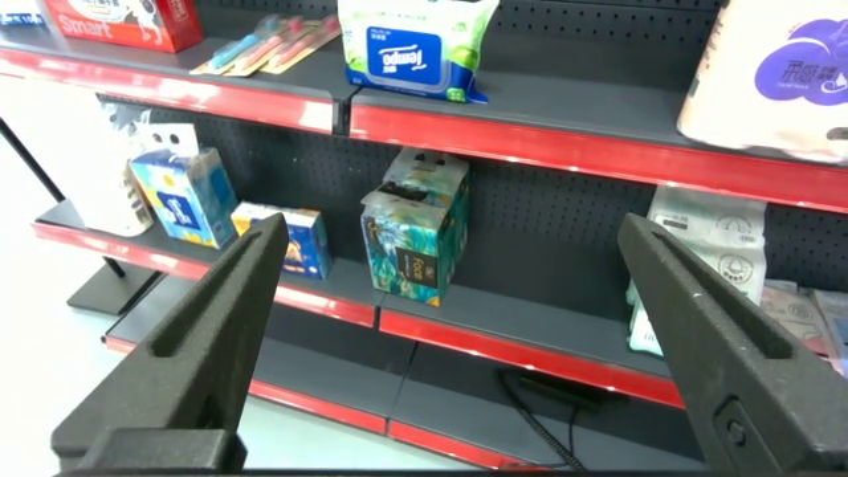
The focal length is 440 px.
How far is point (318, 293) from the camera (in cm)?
77.0
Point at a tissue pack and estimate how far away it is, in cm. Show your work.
Location: (183, 180)
Opposite edges: (170, 151), (218, 247)
Apparent span = √((218 - 170)² + (247 - 151)²) = 107 px
Actual span ≈ 18.8 cm
Depth = focal length · actual span / apparent span = 440 · 18.8 / 107 = 77.3 cm
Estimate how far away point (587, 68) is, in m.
0.579
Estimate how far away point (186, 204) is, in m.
0.776
